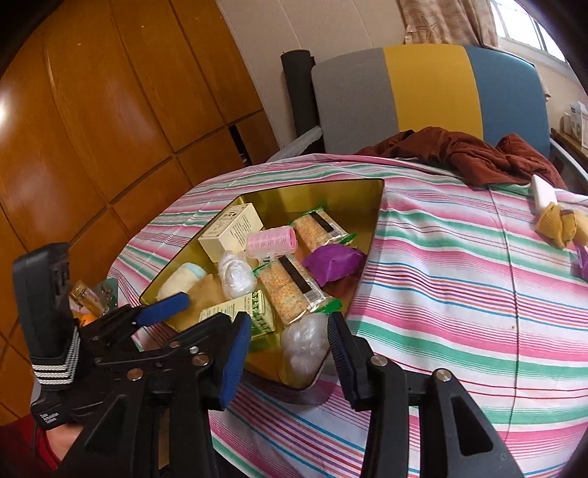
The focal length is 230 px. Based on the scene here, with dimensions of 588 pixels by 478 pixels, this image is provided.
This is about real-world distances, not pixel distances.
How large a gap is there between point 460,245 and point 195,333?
0.930 feet

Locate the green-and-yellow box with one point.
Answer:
(254, 313)

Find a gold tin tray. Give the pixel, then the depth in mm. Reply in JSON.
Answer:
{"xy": [316, 195], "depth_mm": 350}

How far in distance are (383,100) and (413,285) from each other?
907 millimetres

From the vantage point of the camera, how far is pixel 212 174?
3.578 feet

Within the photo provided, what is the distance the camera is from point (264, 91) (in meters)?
1.21

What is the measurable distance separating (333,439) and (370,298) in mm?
137

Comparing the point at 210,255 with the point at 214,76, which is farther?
the point at 214,76

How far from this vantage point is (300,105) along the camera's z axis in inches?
40.19

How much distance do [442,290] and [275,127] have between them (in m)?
1.56

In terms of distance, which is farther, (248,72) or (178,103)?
(248,72)

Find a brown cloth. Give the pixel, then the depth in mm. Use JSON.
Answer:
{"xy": [463, 154], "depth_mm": 278}

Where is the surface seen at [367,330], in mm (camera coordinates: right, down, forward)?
(71, 66, 187)

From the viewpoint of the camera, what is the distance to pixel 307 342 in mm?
149

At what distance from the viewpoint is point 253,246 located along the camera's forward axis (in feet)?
0.97

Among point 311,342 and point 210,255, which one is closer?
point 311,342

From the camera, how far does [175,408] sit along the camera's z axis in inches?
2.00

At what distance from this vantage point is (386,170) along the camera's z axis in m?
0.40

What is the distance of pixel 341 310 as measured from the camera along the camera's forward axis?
0.21m

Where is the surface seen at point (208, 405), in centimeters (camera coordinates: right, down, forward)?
(-2.8, 5.3, 6.3)
